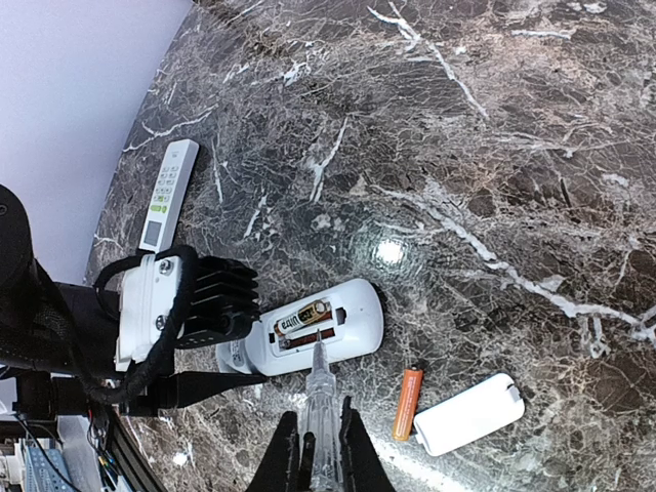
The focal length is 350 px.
Input: Let me know the depth of the spot at pixel 462,295.
Output: 18.1 cm.
Input: Is the distance from the camera to the spot at pixel 25,118 greater than the distance to the spot at pixel 295,403? Write 1 for yes and 0 for no.
Output: 1
Input: Is the gap between the camera and the spot at pixel 440,216 smaller than 37 cm? Write 1 for yes and 0 for no.
Output: 1
Input: The spot at pixel 592,246 vs the spot at pixel 235,172, which is nearer the lens?
Output: The spot at pixel 592,246.
Input: If I'm looking through this camera, how far away is the spot at pixel 153,41?
Output: 54.1 cm.
Input: Say how far the spot at pixel 153,41 is from the spot at pixel 295,403.
Output: 66.1 cm.
